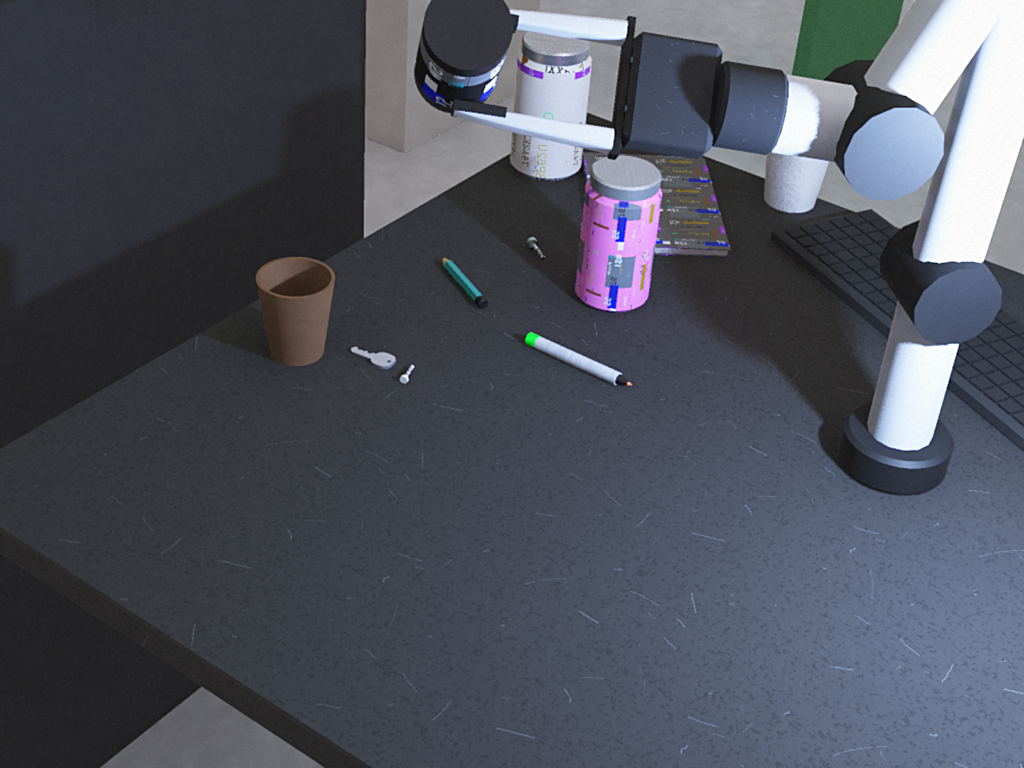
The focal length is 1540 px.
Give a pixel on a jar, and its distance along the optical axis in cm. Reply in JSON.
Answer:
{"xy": [618, 234], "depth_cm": 141.7}

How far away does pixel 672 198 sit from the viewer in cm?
164.7

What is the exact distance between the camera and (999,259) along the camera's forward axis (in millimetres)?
3470

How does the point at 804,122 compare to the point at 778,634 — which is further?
the point at 778,634

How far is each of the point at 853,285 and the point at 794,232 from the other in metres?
0.107

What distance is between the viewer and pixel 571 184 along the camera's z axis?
167.6 centimetres

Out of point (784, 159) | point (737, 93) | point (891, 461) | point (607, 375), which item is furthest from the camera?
point (784, 159)

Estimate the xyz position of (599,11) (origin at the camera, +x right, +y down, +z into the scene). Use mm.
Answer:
(255, -1084, 4494)

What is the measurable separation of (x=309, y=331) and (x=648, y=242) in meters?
0.327

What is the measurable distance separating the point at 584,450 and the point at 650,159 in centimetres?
52.7

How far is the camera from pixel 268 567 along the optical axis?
3.796 feet

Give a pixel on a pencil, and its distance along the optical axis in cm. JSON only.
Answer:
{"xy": [465, 284], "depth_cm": 148.0}

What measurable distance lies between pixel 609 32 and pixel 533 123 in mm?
82

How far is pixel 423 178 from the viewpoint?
360.2cm

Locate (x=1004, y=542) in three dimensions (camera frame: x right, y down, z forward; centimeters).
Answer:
(39.4, 12.7, 123.6)

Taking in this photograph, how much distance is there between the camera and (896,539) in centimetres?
123.0

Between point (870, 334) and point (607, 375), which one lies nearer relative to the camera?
point (607, 375)

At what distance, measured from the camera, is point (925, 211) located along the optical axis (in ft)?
3.837

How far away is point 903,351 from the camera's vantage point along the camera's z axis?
48.14 inches
